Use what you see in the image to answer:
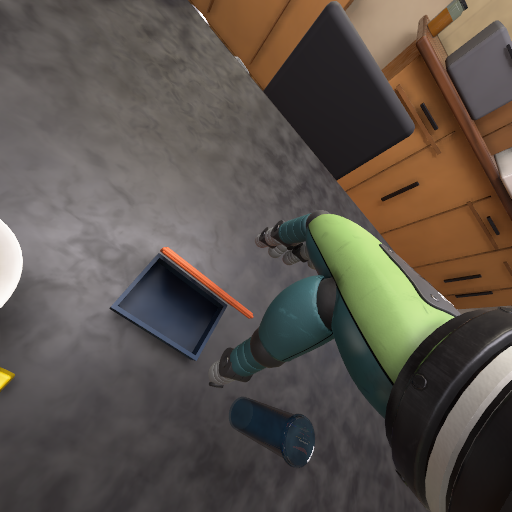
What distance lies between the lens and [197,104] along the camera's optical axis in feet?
1.56

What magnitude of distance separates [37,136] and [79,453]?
378 millimetres

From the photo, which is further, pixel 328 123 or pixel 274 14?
pixel 274 14

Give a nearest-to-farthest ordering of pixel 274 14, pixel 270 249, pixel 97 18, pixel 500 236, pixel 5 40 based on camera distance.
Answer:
1. pixel 270 249
2. pixel 5 40
3. pixel 97 18
4. pixel 274 14
5. pixel 500 236

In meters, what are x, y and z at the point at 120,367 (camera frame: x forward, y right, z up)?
(0.287, -0.166, -0.137)

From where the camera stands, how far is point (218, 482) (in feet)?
1.03

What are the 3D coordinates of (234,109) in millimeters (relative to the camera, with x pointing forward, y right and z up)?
(538, -49, 336)

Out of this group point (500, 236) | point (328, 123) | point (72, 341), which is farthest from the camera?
point (500, 236)

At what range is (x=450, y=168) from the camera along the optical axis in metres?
1.52

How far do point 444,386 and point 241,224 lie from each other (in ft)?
1.39

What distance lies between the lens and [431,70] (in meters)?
1.19

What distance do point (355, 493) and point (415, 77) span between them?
5.842 ft

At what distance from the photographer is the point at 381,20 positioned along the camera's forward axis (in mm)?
1643

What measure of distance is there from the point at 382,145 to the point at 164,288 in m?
0.79

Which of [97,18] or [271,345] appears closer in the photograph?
[271,345]

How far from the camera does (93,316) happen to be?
0.937 ft

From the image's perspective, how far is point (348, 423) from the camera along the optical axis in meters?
0.48

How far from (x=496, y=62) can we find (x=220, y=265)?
166.7 centimetres

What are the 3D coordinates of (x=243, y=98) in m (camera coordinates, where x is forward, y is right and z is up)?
(0.568, -0.030, 0.381)

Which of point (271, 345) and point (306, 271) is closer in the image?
point (271, 345)

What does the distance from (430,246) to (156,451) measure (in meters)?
2.36

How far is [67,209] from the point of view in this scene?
29.9cm

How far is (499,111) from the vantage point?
1290 mm
